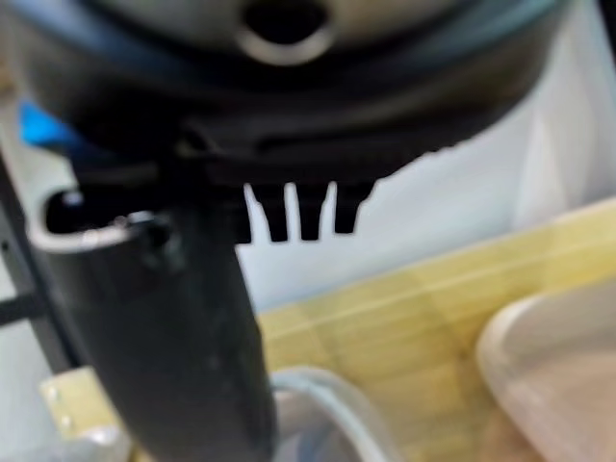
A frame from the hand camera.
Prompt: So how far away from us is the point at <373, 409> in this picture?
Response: 18.7 centimeters

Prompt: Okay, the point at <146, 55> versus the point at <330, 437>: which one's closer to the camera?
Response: the point at <146, 55>

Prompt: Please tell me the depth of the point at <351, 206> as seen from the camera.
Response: 11.3 centimeters

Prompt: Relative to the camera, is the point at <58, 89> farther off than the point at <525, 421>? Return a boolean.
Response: false

